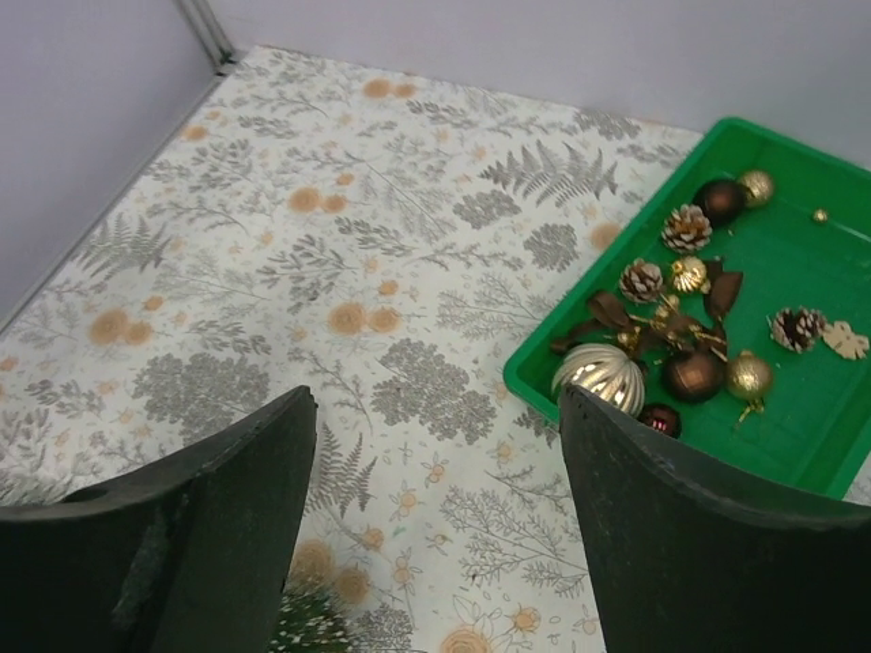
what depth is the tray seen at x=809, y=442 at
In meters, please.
It's about 0.44 m away.
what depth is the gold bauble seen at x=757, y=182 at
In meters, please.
It's about 0.52 m away.
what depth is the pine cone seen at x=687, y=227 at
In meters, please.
It's about 0.51 m away.
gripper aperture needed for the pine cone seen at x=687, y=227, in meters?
0.04 m
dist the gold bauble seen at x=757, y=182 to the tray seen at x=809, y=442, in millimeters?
~255 mm
